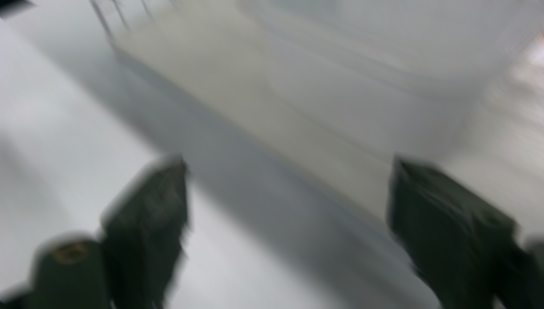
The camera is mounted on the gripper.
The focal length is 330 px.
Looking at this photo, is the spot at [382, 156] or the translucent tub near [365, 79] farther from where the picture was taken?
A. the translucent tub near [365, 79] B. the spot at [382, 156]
B. the spot at [382, 156]
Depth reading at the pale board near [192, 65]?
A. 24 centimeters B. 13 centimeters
A. 24 centimeters
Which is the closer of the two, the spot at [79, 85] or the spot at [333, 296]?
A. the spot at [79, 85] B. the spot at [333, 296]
B. the spot at [333, 296]
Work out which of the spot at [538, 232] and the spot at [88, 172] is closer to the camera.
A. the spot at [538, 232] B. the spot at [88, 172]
A. the spot at [538, 232]
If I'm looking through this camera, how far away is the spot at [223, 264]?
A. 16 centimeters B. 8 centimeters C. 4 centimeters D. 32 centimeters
A. 16 centimeters
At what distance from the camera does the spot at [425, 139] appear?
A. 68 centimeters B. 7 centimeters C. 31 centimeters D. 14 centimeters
D. 14 centimeters
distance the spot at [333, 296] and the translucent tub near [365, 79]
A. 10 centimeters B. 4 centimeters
A. 10 centimeters
